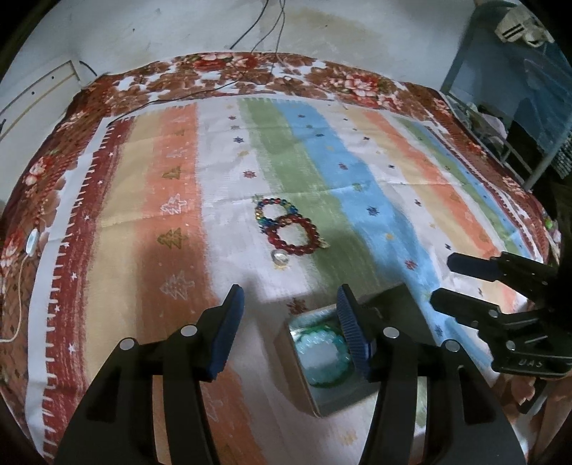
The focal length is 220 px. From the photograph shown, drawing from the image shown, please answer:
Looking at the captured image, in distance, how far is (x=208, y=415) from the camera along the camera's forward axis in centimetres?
15.1

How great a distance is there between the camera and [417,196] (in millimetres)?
429

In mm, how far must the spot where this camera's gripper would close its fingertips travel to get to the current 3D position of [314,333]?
122

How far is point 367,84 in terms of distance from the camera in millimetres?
791

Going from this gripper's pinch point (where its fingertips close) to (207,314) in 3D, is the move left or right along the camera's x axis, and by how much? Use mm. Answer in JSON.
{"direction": "left", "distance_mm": 37}

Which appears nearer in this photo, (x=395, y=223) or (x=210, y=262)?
(x=210, y=262)

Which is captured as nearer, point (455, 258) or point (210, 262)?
point (455, 258)

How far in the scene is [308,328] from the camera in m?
0.22

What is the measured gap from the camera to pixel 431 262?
315 mm

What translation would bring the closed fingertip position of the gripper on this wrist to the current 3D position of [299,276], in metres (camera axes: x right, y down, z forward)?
(0.012, 0.015, 0.140)

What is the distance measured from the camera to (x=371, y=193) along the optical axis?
395mm

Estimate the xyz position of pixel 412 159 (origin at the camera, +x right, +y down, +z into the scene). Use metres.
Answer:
(0.352, -0.222, 0.534)

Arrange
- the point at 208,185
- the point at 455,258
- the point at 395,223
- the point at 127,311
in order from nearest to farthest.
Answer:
the point at 455,258 → the point at 127,311 → the point at 208,185 → the point at 395,223

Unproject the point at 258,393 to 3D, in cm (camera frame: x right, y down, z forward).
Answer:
(-3.2, 15.7, 17.8)

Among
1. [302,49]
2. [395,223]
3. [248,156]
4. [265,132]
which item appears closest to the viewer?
[395,223]

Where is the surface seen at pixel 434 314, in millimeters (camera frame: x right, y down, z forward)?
(215, 117, 261)

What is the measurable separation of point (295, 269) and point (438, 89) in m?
1.64

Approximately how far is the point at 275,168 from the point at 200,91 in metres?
0.46

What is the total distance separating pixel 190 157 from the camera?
0.36m

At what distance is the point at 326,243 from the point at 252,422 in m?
0.25

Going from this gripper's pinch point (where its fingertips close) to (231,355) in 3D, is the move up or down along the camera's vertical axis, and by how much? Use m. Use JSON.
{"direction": "down", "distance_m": 0.088}

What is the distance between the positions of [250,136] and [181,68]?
0.62 meters

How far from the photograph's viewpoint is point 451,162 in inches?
24.93

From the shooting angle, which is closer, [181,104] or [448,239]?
[448,239]

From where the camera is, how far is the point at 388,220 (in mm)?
362

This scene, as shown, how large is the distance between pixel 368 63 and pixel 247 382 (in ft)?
4.42

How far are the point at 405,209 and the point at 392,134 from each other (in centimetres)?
37.6
